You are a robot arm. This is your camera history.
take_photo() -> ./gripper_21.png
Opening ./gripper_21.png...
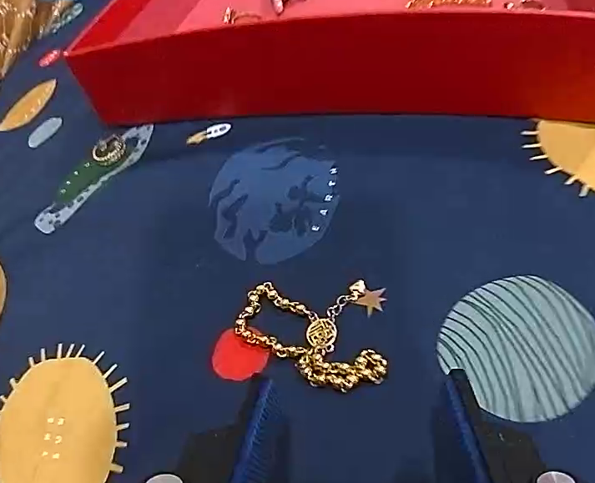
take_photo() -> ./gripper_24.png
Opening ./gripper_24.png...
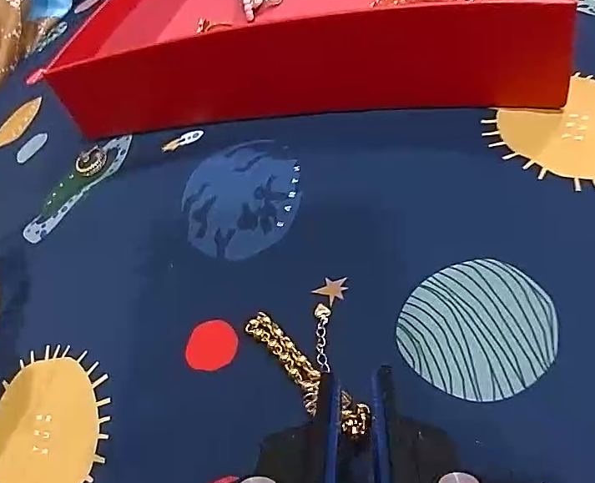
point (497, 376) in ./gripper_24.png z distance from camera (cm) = 13.7
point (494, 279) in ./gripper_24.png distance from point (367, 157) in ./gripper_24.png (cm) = 7.2
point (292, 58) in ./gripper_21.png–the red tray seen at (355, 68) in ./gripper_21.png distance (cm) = 2.5
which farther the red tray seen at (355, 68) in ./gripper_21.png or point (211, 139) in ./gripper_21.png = point (211, 139) in ./gripper_21.png
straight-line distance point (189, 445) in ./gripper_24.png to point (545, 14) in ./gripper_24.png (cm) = 18.9
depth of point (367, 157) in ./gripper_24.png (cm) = 20.0
